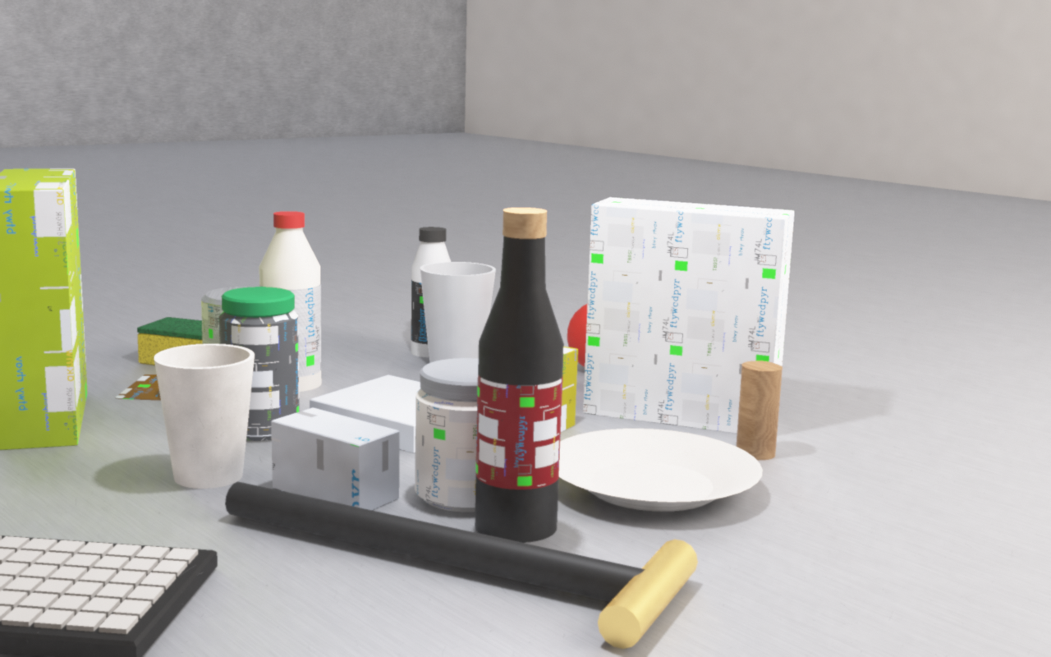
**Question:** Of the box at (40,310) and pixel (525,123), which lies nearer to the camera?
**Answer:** the box at (40,310)

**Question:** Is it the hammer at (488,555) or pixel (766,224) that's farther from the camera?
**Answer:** pixel (766,224)

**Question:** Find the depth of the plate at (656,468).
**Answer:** 1003 millimeters

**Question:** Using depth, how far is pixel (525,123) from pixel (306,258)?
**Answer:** 3305 millimeters

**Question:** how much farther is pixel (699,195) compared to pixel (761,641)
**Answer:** 2173 millimeters

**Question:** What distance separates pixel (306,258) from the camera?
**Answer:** 1186 millimeters

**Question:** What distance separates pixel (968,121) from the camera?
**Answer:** 3137 millimeters

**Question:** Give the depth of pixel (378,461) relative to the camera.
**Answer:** 903 millimeters

